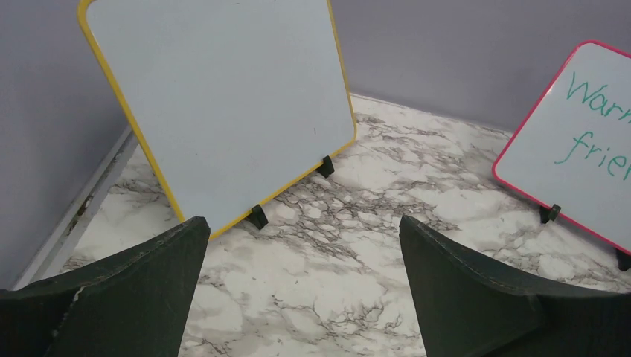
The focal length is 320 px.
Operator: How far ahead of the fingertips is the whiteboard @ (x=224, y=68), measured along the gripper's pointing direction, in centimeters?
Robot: About 27.5 cm.
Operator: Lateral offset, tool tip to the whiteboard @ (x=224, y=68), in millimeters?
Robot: 105 mm to the left, approximately.
